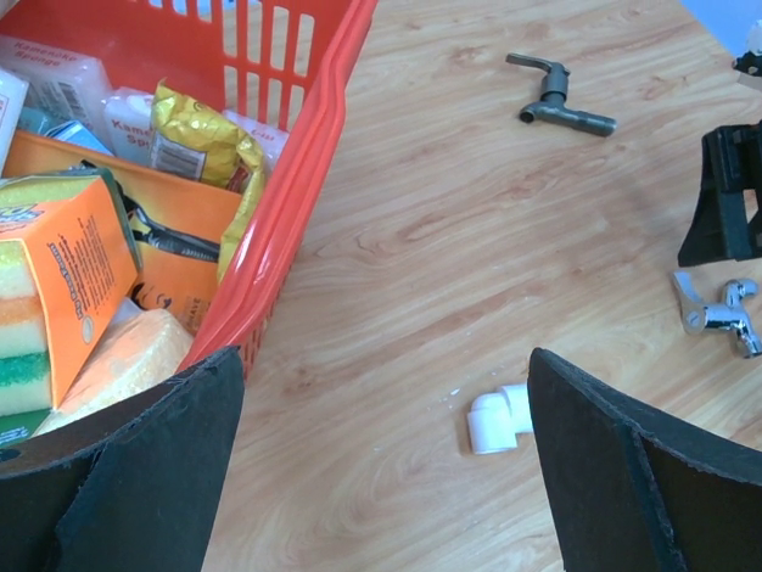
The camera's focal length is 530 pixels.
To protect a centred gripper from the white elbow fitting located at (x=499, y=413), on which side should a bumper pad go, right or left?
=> Right
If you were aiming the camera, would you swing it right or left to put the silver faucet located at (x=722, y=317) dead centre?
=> Right
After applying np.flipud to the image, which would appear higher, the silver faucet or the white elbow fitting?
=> The white elbow fitting
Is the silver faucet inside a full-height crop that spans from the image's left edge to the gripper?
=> No
